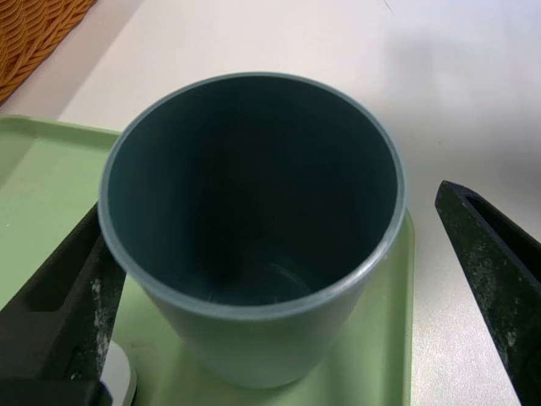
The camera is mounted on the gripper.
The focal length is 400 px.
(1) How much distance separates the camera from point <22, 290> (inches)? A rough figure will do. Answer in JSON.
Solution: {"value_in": 3}
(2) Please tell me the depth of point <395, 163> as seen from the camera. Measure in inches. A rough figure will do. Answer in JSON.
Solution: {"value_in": 4}
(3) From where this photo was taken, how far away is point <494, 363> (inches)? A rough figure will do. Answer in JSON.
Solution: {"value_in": 7}
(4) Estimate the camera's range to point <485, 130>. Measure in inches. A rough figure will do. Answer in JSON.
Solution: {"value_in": 10}
